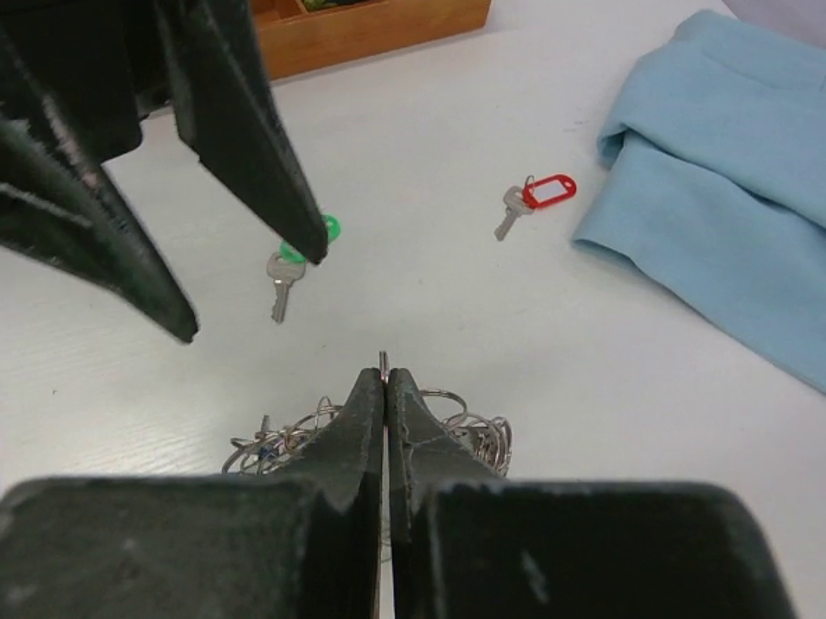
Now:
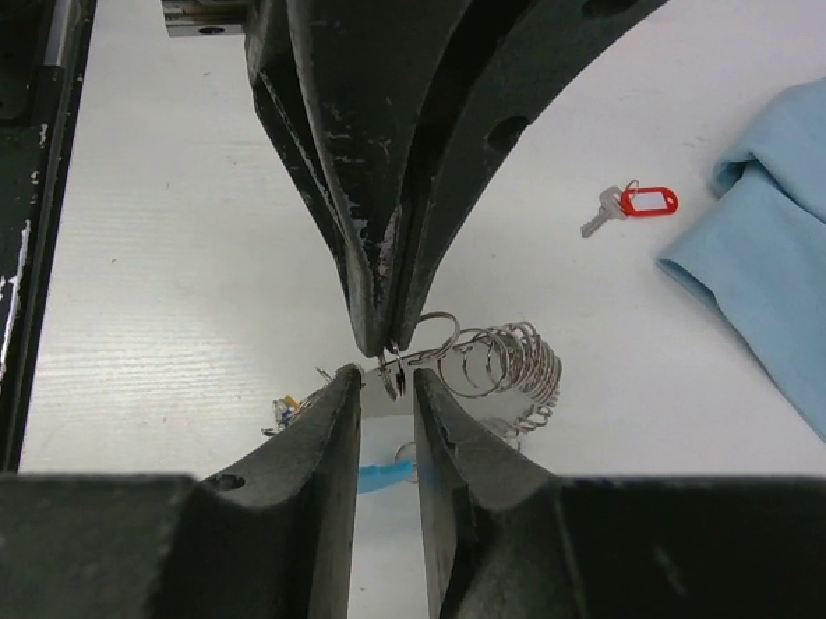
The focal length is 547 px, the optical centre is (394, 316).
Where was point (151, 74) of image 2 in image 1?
hidden
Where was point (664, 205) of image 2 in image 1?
[564, 190]
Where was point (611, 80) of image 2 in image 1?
[484, 92]
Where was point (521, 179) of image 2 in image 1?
[426, 203]
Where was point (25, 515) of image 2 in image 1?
on the gripper
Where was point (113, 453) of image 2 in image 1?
hidden
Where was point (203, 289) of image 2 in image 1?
[150, 393]
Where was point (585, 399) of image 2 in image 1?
[543, 389]
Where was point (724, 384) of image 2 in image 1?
[667, 336]
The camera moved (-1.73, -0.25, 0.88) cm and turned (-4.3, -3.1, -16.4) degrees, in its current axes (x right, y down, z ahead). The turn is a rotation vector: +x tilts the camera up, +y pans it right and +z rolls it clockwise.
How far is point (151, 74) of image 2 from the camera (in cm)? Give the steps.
Match in image 1: hidden, so can't triangulate
Estimated depth: about 36.5 cm
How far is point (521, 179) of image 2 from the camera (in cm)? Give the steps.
Match in image 1: (426, 203)
Lens distortion: small
Corrected for the turn = (426, 203) rotated by (4.3, 3.1, 16.4) degrees = (494, 177)
Parallax in x = 494 - 521 = -27 px
Pixels from centre = 494 - 394 = 100 px
Depth = (focal length * move right - pixels from centre * move ahead) / parallax = (547 * (-1.73) - 100 * 0.88) / (-27) = (-946.31 - 88) / (-27) = -1034.31 / (-27) = 38.3 cm
